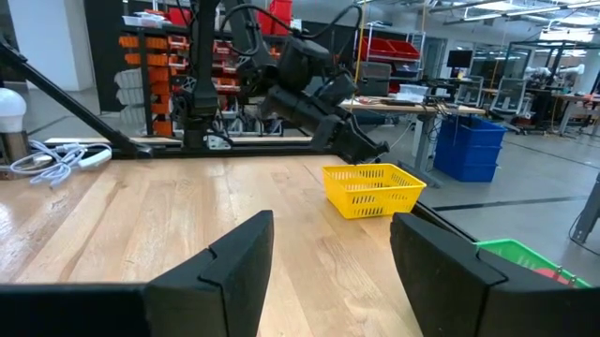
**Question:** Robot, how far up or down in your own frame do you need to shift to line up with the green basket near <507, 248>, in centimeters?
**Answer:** 14.9 down

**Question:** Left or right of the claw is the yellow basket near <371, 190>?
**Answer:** right

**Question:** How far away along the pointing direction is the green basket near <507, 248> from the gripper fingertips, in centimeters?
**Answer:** 19.5

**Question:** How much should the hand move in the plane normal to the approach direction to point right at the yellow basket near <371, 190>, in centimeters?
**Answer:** 9.7 right; 13.8 down

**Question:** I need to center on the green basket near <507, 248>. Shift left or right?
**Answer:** right

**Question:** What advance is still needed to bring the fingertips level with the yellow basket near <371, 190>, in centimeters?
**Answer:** 33.2

